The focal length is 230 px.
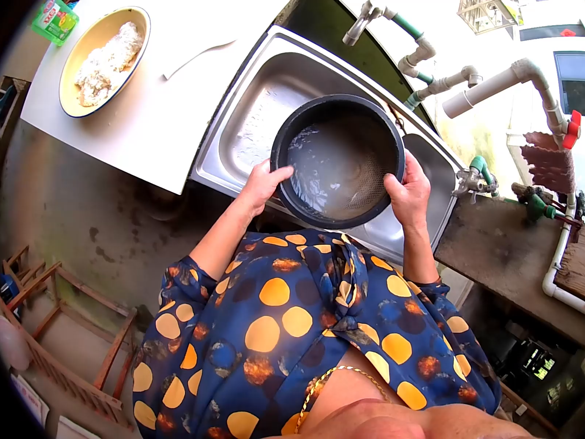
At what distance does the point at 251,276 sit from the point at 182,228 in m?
0.960

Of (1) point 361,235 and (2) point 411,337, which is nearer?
(2) point 411,337

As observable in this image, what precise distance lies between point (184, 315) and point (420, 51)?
57.8 centimetres

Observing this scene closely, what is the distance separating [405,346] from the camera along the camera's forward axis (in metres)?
0.170

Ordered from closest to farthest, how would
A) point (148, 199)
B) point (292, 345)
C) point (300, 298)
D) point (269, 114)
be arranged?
point (292, 345), point (300, 298), point (269, 114), point (148, 199)

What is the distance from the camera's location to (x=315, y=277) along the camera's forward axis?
9.04 inches

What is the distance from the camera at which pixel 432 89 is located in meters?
0.399

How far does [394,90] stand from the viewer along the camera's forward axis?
608mm

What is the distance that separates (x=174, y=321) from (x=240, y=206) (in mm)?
204

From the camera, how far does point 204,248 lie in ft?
1.095

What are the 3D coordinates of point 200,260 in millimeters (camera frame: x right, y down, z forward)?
(-146, 63, 329)

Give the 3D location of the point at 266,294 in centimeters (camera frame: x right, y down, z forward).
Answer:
(-2.5, 7.1, 20.3)

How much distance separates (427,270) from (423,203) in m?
0.110

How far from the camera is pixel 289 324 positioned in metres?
0.183

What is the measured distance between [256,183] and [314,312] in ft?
0.766

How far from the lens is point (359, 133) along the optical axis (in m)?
0.452

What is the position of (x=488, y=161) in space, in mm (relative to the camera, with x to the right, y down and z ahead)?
(2470, -734, 1977)

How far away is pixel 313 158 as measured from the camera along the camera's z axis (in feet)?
1.521

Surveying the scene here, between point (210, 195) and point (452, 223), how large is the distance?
39.67 inches

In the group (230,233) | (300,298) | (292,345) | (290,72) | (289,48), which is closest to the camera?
(292,345)

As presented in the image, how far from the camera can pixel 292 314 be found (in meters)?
0.192

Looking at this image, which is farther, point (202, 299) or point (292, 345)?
point (202, 299)

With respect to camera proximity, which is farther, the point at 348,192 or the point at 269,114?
the point at 269,114
